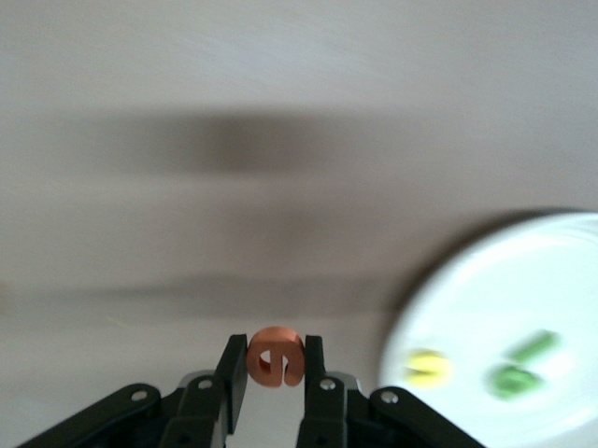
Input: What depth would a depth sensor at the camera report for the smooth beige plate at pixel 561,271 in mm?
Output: Roughly 223 mm.
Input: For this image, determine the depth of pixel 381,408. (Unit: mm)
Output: Roughly 105 mm.
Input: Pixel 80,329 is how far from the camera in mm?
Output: Roughly 221 mm.
